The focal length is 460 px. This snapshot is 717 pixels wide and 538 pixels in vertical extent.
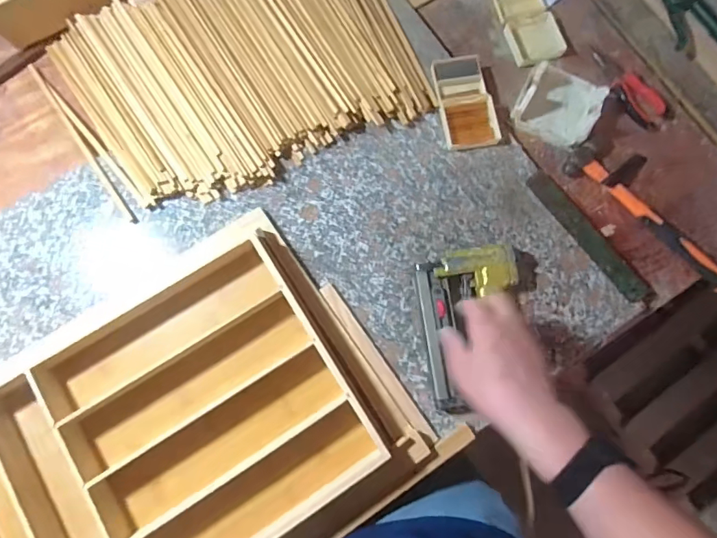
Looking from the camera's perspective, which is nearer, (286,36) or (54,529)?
(54,529)

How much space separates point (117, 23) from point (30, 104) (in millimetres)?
180

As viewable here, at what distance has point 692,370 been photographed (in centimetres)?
141.7

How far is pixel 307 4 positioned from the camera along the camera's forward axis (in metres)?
0.664

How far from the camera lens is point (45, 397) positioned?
54.1cm

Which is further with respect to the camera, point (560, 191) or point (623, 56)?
point (623, 56)

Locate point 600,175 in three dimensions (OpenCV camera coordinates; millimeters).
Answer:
(345, -134, 647)

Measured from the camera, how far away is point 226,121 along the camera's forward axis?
635 mm

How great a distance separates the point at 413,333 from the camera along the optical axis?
61.4cm

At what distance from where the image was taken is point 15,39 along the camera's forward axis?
0.697m

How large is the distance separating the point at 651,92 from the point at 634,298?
328mm

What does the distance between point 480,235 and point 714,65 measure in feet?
1.551

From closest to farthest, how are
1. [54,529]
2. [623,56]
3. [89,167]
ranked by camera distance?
[54,529], [89,167], [623,56]

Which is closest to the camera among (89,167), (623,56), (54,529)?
(54,529)

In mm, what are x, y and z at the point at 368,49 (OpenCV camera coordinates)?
(16, -327, 665)

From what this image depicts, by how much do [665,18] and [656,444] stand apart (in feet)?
3.866

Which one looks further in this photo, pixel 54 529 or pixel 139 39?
pixel 139 39

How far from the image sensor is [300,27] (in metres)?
0.655

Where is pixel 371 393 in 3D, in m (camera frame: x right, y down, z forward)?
(0.017, 0.157, 0.584)

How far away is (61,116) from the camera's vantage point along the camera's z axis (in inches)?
26.19

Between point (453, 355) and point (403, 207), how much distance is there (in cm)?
23.7

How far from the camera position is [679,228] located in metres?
0.665

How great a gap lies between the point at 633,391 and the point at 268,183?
1.323m
